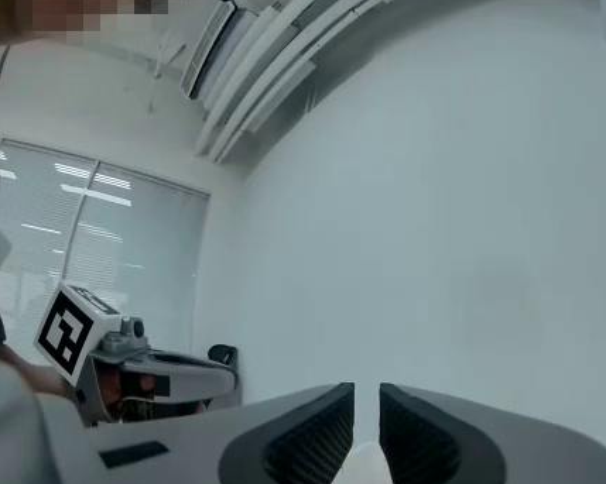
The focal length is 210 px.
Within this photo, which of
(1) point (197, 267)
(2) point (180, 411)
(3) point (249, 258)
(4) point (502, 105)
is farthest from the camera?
(1) point (197, 267)

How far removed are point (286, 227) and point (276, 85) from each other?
1046mm

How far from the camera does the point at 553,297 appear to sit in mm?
243

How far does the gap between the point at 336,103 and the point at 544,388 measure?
5.178 ft

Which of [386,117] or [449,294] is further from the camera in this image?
[386,117]

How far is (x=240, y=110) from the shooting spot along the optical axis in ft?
5.44

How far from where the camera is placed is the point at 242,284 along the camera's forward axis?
164.0 centimetres

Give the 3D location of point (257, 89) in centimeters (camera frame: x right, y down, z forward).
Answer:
(-37.3, -110.7, 147.4)

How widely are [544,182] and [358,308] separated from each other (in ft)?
2.20

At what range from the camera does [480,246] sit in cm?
41.2

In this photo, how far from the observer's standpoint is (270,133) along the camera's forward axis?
2.15 m

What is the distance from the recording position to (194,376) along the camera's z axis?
0.17 meters

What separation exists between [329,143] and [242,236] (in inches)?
43.38

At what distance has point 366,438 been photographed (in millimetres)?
506

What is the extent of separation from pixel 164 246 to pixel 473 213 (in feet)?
7.01

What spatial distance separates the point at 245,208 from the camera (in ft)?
6.66

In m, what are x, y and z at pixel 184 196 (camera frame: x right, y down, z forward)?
(-1.121, -0.437, 2.014)

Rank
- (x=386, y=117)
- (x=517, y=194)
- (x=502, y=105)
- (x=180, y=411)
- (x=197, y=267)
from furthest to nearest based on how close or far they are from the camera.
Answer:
(x=197, y=267), (x=386, y=117), (x=502, y=105), (x=517, y=194), (x=180, y=411)

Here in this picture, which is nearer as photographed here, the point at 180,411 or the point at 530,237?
the point at 180,411

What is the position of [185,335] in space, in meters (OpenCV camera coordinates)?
(-1.027, 0.740, 1.686)

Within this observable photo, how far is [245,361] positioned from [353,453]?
1285mm

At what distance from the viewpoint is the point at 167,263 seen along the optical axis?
70.29 inches
